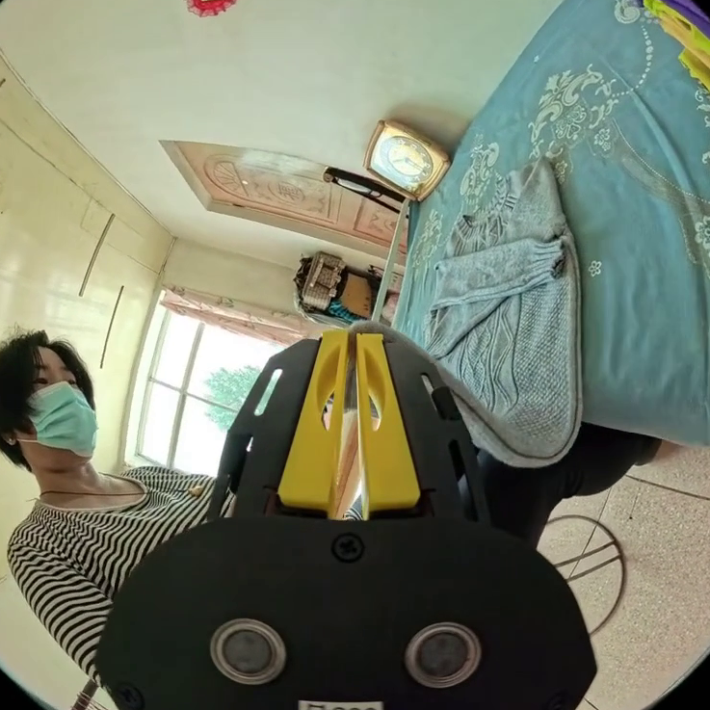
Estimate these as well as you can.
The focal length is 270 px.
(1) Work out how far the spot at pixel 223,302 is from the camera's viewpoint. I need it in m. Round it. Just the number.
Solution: 3.1
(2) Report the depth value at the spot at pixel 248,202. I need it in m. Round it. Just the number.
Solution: 2.1
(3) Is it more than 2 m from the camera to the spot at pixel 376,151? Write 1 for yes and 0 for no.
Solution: 0
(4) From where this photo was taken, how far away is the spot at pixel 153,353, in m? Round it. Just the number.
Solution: 3.3
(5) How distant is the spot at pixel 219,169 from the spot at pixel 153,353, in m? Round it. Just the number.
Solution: 2.9
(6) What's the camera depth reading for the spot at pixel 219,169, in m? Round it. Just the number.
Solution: 1.6
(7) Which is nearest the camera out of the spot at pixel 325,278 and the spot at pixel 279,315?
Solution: spot at pixel 325,278
